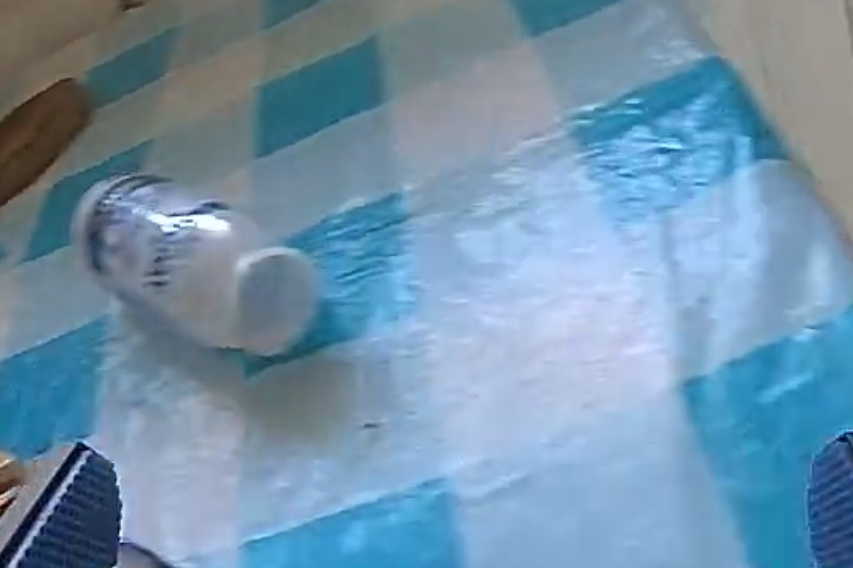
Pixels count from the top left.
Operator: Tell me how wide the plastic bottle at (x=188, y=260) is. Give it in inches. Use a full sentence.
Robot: The width of the plastic bottle at (x=188, y=260) is 1.4 inches.
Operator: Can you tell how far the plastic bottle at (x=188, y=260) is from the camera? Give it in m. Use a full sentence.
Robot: The z-distance from the camera to the plastic bottle at (x=188, y=260) is 0.259 meters.
